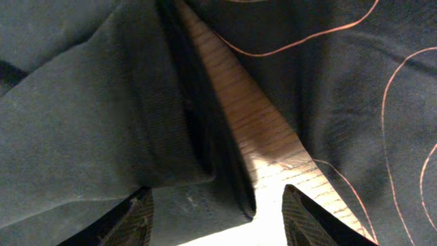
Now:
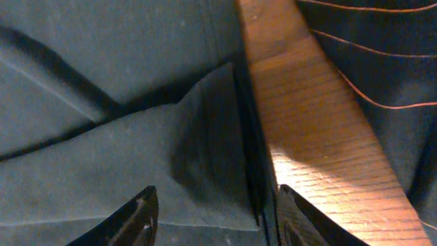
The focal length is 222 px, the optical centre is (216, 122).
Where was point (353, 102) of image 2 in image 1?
[235, 58]
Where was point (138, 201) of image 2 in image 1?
on the gripper
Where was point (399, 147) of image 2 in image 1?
[281, 94]
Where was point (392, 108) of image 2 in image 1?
[264, 56]
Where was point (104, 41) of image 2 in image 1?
out of view
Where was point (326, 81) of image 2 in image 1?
[205, 42]
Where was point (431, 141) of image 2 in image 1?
[302, 81]
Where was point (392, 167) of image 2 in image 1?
[283, 115]
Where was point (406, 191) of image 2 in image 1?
[298, 135]
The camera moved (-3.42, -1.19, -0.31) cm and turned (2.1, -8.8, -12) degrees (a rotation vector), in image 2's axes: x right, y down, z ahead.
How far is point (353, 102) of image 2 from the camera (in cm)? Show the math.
Same point in image 1: (235, 58)
Lens distortion: small
With the camera's turn undone = (235, 58) rotated by (-2.1, 8.8, 12) degrees = (282, 74)
Shift in x = 282 - 353 = -71 px
Pixels from centre = 282 - 216 = 66 px
Depth = (focal length · move right - pixels from centre · move ahead) / shift = (222 · (-3.42) - 66 · (-0.31)) / (-71) = (-759.24 - (-20.46)) / (-71) = -738.78 / (-71) = 10.4 cm
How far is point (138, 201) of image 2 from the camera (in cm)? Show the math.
Same point in image 1: it moves with the camera, so can't triangulate
Depth by eye ≈ 7.8 cm
